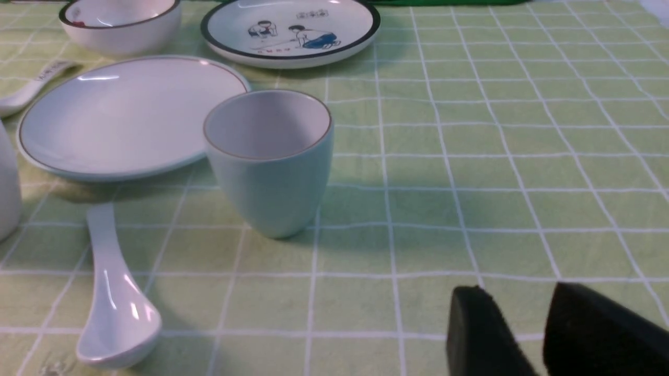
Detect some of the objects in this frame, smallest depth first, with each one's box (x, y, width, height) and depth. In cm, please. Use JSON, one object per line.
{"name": "white ceramic spoon", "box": [76, 203, 86, 166], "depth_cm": 24.6}
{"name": "white ceramic cup", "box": [204, 90, 130, 149], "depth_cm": 31.8}
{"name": "white oval plate", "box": [16, 55, 234, 127], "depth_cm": 40.7}
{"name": "white ceramic spoon", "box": [0, 61, 80, 57], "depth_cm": 41.9}
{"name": "white bowl", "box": [59, 0, 123, 58], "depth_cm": 42.6}
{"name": "plate with figure drawing", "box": [201, 0, 180, 69], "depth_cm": 52.8}

